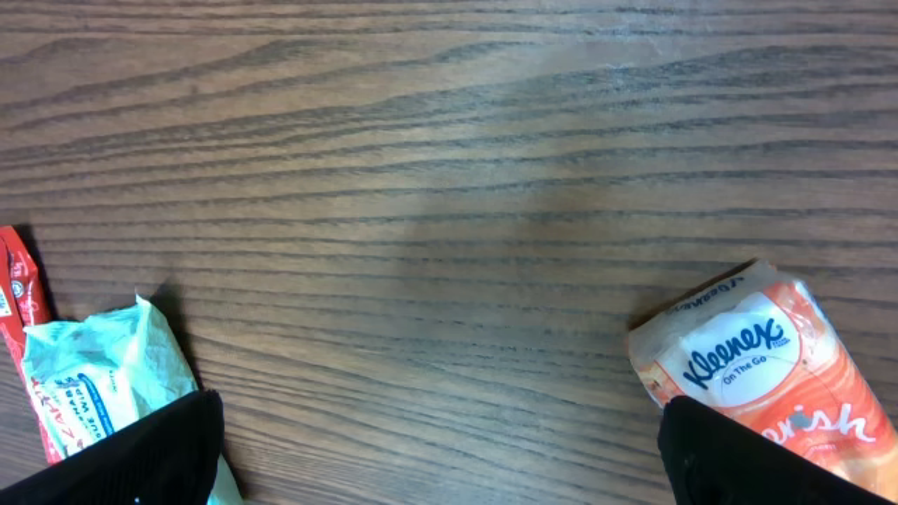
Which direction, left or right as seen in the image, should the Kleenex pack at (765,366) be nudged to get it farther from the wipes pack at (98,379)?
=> right
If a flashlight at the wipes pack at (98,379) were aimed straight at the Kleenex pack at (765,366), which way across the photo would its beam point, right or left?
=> right
